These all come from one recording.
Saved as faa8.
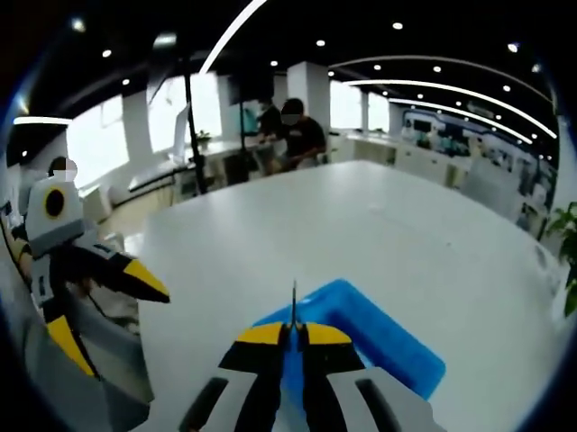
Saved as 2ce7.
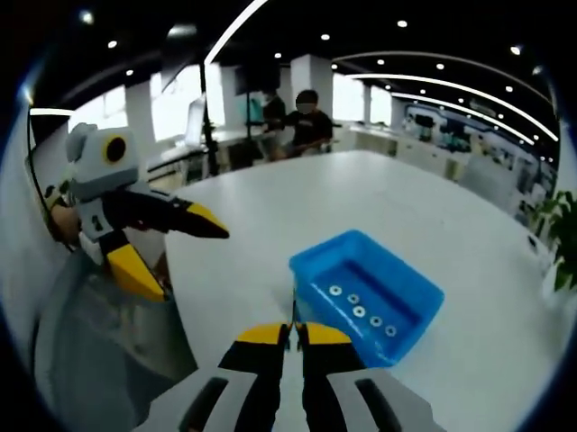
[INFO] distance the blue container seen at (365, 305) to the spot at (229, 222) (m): 0.32
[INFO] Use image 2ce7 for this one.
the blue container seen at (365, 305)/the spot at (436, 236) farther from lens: spot at (436, 236)
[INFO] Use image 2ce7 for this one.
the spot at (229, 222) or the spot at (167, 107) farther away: spot at (167, 107)
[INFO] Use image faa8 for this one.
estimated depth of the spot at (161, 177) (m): 0.59
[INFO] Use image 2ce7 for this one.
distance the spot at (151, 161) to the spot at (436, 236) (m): 1.08
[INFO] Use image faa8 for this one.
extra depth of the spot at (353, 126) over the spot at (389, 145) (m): 2.02
